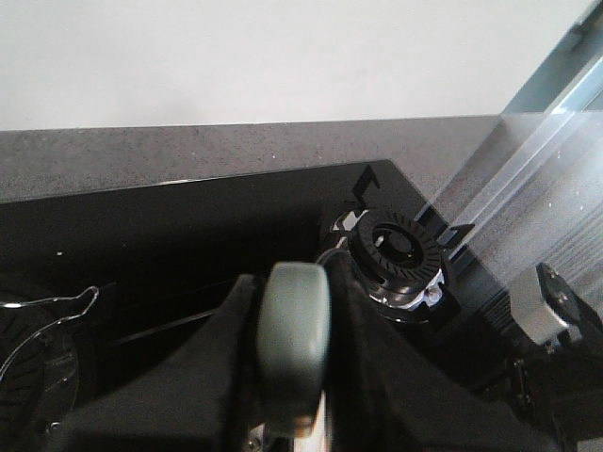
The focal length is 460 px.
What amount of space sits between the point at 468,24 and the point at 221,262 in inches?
21.92

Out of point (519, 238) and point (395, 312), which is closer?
point (395, 312)

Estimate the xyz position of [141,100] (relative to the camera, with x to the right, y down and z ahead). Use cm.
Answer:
(-18.7, -12.2, 54.2)

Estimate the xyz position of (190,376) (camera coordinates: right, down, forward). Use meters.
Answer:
(-0.017, 0.027, 0.073)

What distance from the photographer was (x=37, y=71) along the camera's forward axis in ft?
1.484

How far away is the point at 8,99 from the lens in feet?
1.514

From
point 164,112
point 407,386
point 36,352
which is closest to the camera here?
point 407,386

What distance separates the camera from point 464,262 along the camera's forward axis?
619 mm

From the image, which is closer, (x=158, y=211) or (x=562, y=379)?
(x=562, y=379)

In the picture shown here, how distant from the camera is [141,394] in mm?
66

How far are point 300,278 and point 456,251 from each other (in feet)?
1.848

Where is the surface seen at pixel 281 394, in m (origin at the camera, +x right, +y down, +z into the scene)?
(-0.004, 0.040, 0.097)

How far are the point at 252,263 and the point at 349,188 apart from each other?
0.214m

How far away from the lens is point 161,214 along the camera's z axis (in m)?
0.488

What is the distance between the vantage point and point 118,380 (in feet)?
1.169

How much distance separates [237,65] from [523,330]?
434 mm

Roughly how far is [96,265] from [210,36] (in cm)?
27.4

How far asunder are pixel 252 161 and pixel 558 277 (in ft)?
1.313

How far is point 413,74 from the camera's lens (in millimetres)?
772

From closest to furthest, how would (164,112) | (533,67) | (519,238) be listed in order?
(164,112) → (519,238) → (533,67)

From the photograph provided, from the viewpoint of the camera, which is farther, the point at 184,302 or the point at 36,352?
the point at 184,302

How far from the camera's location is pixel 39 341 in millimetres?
304

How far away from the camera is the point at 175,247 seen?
0.463 metres
